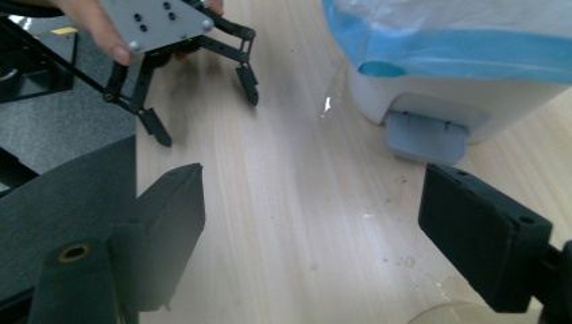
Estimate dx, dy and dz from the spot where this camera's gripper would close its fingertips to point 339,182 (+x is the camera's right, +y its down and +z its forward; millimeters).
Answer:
(42, 14, 163)

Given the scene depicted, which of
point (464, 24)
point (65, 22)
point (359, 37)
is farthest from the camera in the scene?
point (65, 22)

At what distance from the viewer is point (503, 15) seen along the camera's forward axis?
119 millimetres

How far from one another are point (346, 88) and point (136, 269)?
28.8cm

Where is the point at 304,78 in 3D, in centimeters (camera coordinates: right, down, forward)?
(2.1, -9.1, 32.4)

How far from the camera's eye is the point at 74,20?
24.3 centimetres

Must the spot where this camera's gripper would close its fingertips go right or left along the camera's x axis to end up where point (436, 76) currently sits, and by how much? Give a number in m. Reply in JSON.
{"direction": "right", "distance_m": 0.064}

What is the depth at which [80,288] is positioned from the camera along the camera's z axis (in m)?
0.05

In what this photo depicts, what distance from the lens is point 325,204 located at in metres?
0.27

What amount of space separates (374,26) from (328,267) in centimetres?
19.0

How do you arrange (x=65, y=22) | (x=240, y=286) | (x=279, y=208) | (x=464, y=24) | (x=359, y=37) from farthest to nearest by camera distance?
(x=65, y=22)
(x=279, y=208)
(x=240, y=286)
(x=359, y=37)
(x=464, y=24)

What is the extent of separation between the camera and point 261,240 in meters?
0.26

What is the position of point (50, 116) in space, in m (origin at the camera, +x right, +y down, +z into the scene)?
(-0.903, -0.172, 1.118)

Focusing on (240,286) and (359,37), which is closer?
(359,37)

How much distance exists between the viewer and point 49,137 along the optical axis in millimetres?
1084

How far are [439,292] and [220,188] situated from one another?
0.681ft

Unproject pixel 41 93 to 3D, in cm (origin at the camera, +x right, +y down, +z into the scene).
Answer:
(-97.0, -26.8, 115.4)

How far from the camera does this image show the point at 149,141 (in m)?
0.30

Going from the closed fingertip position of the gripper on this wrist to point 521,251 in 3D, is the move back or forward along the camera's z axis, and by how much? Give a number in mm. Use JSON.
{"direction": "back", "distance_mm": 48}

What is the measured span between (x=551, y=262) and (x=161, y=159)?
298 millimetres

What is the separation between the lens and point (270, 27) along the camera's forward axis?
13.99 inches

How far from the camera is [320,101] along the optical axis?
31.1cm

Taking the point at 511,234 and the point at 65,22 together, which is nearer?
the point at 511,234

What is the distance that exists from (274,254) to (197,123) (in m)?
0.16

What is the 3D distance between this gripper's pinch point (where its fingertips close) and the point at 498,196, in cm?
5.9

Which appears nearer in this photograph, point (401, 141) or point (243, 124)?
point (401, 141)

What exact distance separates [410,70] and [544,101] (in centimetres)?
14.5
